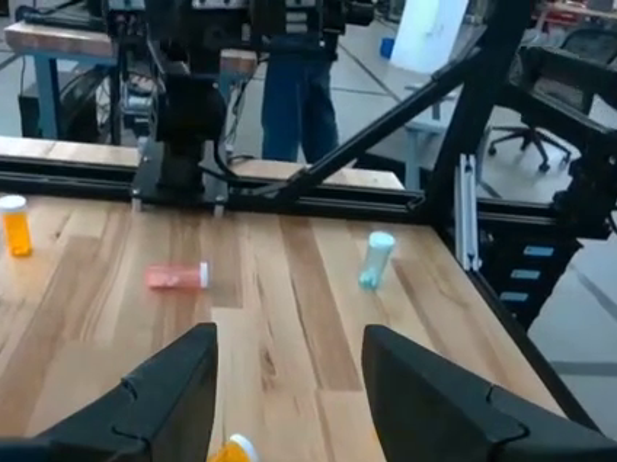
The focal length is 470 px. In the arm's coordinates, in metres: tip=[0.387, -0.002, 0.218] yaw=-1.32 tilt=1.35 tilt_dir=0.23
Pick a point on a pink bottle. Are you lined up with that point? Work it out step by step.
Pink bottle: at (168, 276)
Where the gripper would land if it went straight down: below the image
Offset right in the image ≈ -0.082 m
Offset up in the image ≈ 0.331 m
Image right, in the arm's axes = (cos(yaw), sin(yaw)) = (cos(-1.32), sin(-1.32)) = (0.248, -0.969)
Image up, in the arm's axes = (-sin(yaw), cos(yaw)) = (0.969, 0.248)
Move = offset right × image right + offset up × image up = -0.082 × (0.248, -0.969) + 0.331 × (0.969, 0.248) = (0.300, 0.162) m
New position = tip + move = (0.387, -0.002) + (0.300, 0.162) = (0.687, 0.160) m
Distance to move = √(0.300² + 0.162²) = 0.341 m
Lined up (within 0.02 m)? 0.341 ≥ 0.02, so no
